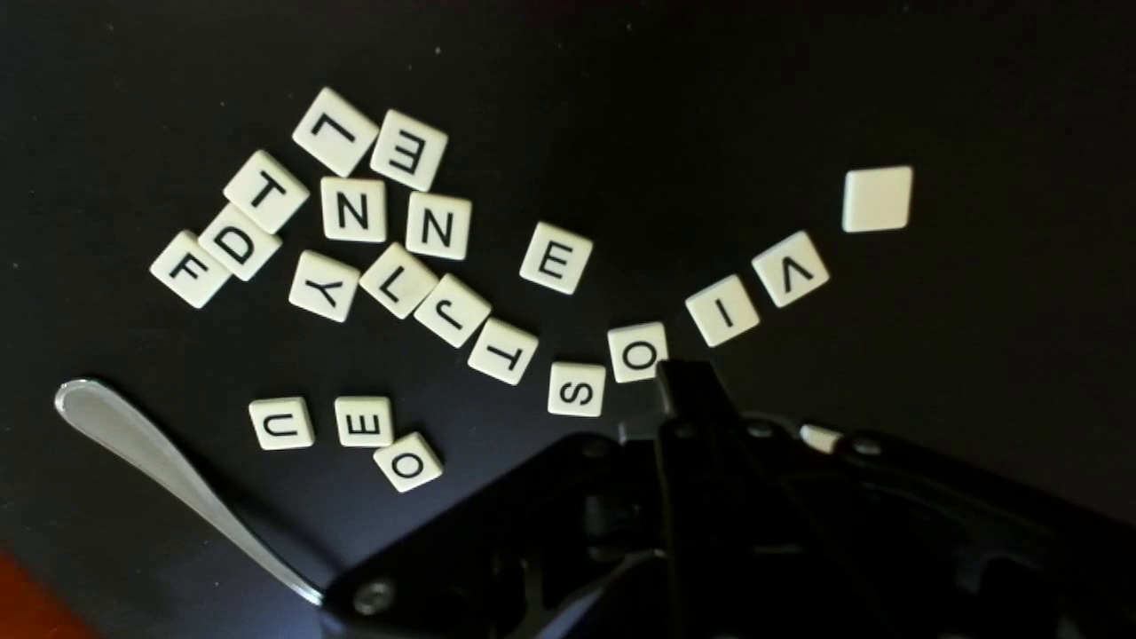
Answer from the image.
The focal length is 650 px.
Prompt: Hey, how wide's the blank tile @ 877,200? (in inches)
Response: 0.8

